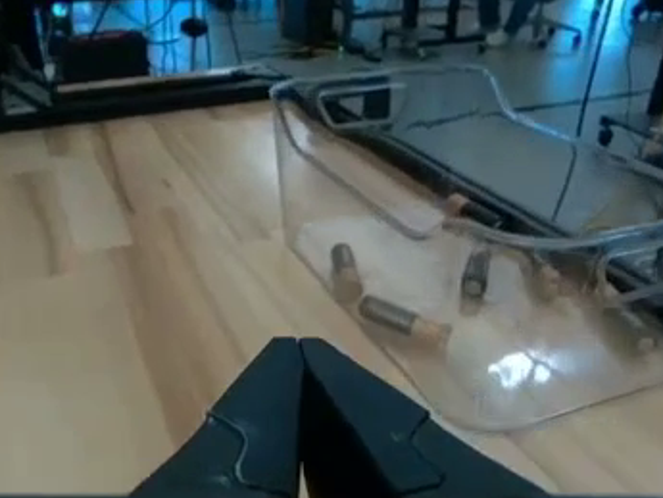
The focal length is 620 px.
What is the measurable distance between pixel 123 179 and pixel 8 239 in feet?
0.42

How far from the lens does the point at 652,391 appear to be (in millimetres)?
329

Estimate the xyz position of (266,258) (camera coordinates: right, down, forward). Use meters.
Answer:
(-0.046, 0.007, 0.426)

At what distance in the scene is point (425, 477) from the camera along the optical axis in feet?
0.20

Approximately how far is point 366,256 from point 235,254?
0.09m

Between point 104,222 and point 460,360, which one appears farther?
point 104,222

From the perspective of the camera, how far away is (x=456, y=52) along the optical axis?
4867 mm

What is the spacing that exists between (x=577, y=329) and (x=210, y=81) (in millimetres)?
569

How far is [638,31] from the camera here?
502.1 cm

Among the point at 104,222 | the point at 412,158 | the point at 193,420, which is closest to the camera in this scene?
the point at 193,420

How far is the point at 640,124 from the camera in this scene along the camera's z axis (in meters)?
3.21

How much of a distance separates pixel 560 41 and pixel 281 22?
221.5 centimetres

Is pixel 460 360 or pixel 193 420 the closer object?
pixel 193 420

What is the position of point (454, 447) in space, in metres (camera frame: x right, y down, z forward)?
(0.013, 0.021, 0.069)

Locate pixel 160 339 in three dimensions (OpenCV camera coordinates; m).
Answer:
(-0.096, 0.051, 0.340)

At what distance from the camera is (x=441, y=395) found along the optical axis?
31.6 cm

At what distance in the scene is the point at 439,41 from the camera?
16.893 ft

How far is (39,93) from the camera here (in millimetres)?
675

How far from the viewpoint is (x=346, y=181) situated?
0.55 metres

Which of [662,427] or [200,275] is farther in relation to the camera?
[200,275]

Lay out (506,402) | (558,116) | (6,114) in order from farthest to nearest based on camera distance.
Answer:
1. (558,116)
2. (6,114)
3. (506,402)

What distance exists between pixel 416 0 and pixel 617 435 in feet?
17.23

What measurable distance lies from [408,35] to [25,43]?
15.581ft
